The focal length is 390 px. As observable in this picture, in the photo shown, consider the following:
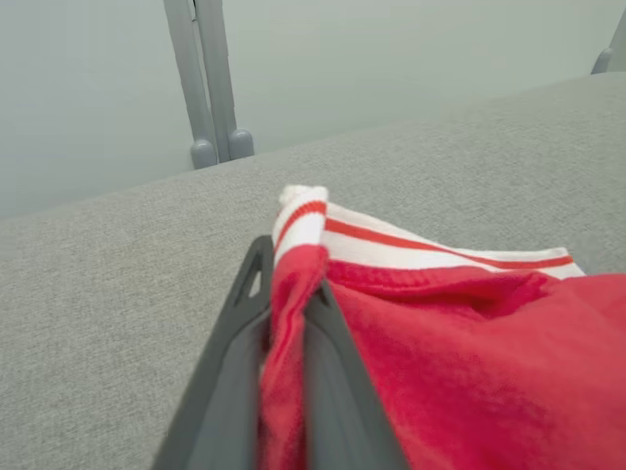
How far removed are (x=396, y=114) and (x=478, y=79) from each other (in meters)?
0.209

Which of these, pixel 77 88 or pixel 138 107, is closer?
pixel 77 88

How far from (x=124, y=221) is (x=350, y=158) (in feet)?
0.632

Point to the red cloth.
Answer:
(474, 398)

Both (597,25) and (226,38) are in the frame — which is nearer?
(226,38)

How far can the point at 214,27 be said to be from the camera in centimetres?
53.2

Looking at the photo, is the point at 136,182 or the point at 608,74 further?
the point at 136,182

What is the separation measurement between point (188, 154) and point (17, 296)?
0.450 m

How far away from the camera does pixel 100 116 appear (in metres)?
0.525

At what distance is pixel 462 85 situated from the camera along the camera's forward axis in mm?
833

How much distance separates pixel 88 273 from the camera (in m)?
0.229

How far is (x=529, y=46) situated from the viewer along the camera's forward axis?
85.5 centimetres

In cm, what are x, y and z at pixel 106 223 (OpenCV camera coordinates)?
(-15.4, -0.9, 27.3)

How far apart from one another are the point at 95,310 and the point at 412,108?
2.433ft

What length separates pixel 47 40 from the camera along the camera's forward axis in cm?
44.0

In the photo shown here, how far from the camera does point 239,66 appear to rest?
584 millimetres

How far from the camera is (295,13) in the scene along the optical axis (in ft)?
1.881

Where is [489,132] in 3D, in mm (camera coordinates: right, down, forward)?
(164, -96, 374)
